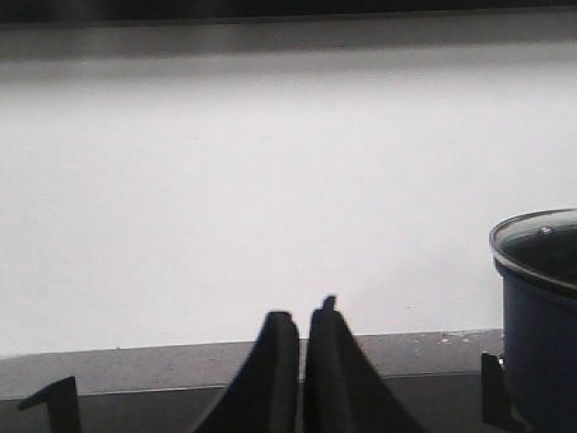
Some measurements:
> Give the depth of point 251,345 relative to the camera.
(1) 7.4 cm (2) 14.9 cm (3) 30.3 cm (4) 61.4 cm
(4)
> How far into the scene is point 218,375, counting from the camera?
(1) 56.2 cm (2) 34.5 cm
(1)
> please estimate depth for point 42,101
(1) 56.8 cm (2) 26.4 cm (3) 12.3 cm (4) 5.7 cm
(1)
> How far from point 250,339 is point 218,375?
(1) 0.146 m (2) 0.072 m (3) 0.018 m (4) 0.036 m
(2)
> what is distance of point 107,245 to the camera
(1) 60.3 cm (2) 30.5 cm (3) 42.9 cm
(1)
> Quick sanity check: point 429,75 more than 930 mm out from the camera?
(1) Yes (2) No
(2)
